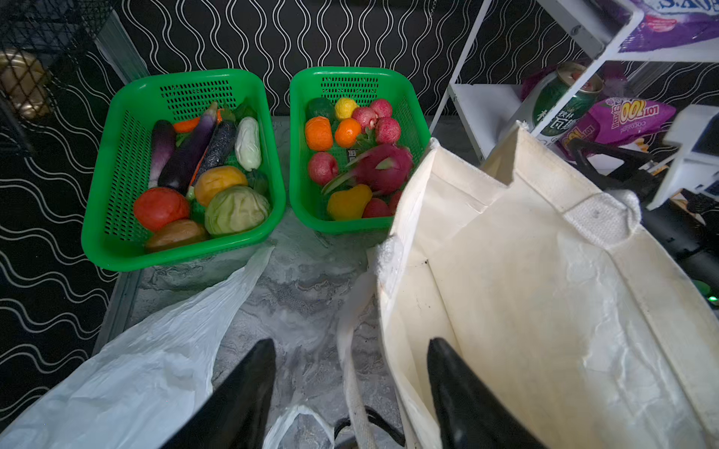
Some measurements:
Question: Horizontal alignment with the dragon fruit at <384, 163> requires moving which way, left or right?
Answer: right

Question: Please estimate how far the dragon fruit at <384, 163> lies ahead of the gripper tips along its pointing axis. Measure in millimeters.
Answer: 373

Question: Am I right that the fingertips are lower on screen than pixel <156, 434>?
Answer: no

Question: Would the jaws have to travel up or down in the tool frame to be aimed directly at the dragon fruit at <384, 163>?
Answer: down

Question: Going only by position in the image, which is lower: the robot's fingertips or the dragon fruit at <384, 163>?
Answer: the robot's fingertips

